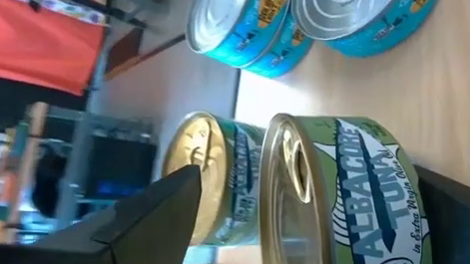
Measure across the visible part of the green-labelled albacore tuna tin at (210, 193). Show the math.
Actual size ≈ 7.4 cm
Endpoints: (208, 244), (214, 116)
Apparent size = √((214 - 208)² + (244 - 116)²) = 128 px
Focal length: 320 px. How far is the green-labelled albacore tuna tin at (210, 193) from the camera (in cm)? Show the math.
Depth = focal length × actual size / apparent size = 320 × 7.4 / 128 = 18.5 cm
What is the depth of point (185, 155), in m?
0.215
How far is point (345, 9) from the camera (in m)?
0.179
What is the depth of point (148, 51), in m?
3.217
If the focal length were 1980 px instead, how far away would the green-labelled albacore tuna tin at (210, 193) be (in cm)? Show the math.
Depth = focal length × actual size / apparent size = 1980 × 7.4 / 128 = 114.5 cm
